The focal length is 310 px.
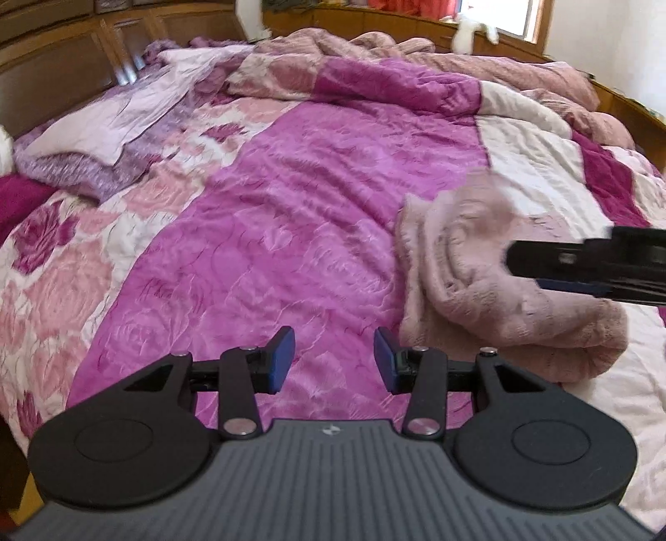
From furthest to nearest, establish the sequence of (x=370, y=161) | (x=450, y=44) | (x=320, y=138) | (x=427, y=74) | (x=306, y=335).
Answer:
(x=450, y=44), (x=427, y=74), (x=320, y=138), (x=370, y=161), (x=306, y=335)

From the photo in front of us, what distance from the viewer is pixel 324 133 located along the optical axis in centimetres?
52.4

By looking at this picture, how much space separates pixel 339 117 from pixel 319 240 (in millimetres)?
388

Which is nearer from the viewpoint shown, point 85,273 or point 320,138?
point 85,273

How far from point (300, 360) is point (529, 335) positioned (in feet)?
0.54

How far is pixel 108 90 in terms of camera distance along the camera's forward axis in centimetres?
67.4

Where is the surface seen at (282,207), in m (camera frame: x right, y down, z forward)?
(-0.056, -0.060, 0.345)

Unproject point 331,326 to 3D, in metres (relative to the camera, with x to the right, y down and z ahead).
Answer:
(-0.001, 0.051, 0.242)

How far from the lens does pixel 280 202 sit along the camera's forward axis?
34.8 centimetres

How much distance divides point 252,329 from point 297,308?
4.2 cm

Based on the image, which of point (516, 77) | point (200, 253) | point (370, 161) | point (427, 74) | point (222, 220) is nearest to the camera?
point (200, 253)

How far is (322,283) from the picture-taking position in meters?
0.28

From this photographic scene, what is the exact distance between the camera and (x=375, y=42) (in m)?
0.98

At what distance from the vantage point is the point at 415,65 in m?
0.70

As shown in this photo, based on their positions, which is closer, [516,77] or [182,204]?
[182,204]

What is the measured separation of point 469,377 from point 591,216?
1.805 ft

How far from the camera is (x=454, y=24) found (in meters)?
1.63

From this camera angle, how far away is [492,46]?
164.0cm

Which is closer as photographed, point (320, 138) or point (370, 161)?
point (370, 161)

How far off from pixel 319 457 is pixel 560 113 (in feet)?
3.23

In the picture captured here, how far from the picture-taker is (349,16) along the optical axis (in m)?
1.76

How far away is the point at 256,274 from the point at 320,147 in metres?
0.29

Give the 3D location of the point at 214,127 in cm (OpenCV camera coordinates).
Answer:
(-22.9, -26.0, 53.4)
